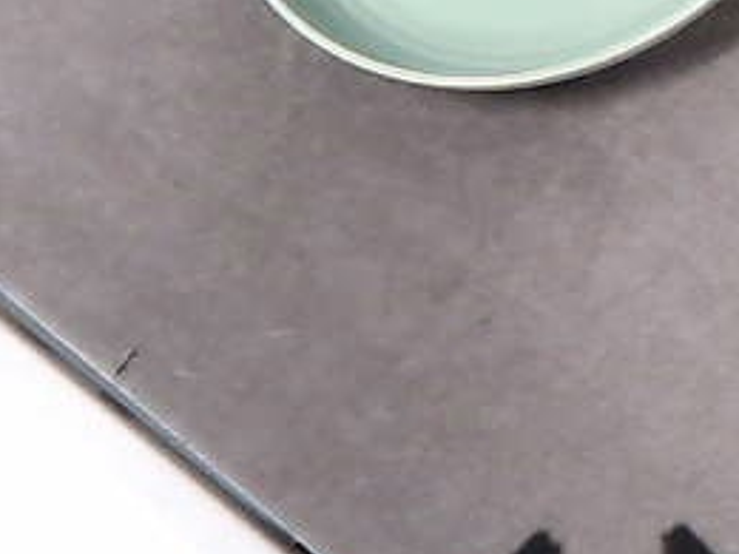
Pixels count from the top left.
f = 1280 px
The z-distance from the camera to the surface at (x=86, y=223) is 43.1 centimeters.
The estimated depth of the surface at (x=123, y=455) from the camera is 39.9 centimeters.
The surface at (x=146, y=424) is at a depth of 40.4 centimeters.
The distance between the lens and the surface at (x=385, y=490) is 36.4 centimeters.
